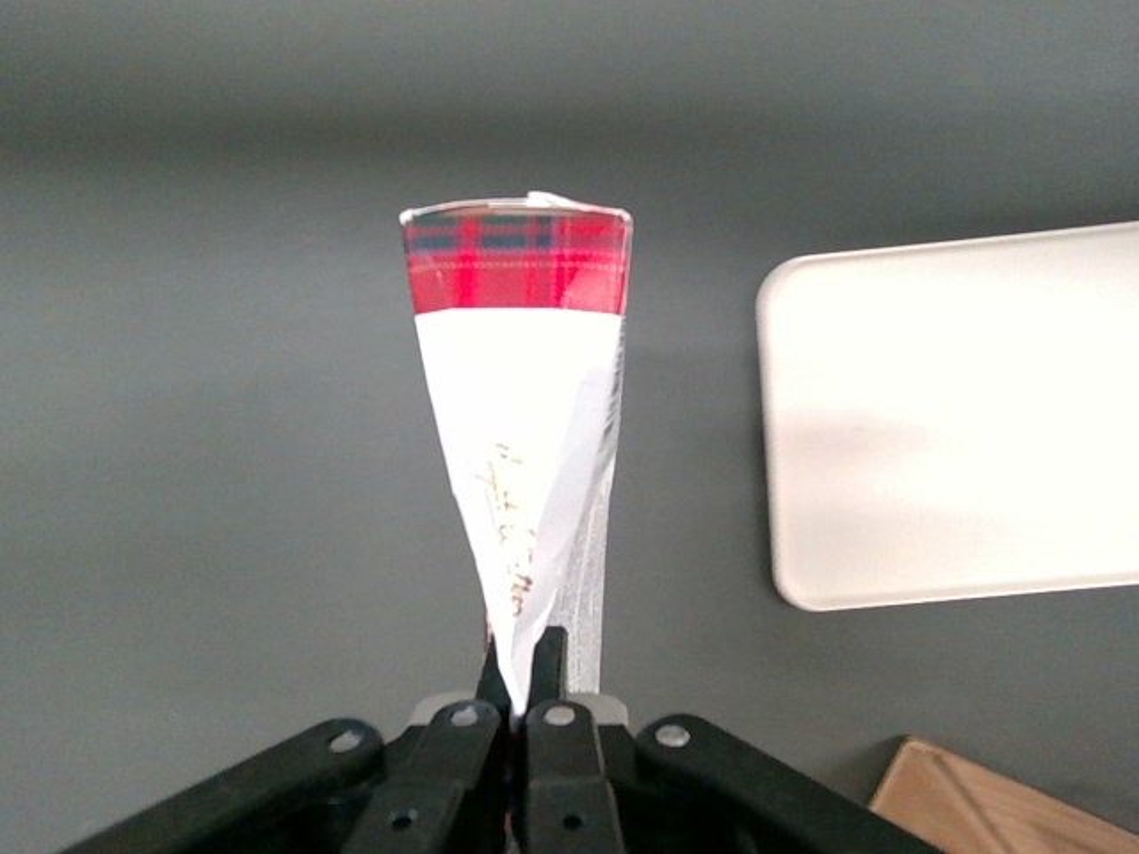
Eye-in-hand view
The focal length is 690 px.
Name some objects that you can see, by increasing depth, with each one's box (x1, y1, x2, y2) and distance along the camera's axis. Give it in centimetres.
brown wooden block: [870, 738, 1139, 854], 47.9 cm
white rectangular tray: [756, 222, 1139, 610], 50.1 cm

